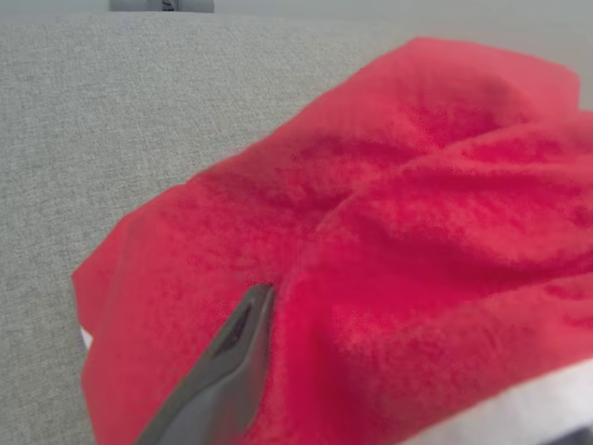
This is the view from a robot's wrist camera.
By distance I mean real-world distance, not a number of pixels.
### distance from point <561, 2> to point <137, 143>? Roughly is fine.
Around 36 inches.

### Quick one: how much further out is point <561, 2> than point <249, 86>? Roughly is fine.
Around 22 inches.

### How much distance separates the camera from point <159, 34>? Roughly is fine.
Around 10 inches.

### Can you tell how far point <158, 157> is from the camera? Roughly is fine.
Around 7 inches.

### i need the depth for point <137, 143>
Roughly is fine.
Around 8 inches.

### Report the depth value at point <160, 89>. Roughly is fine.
Around 9 inches.

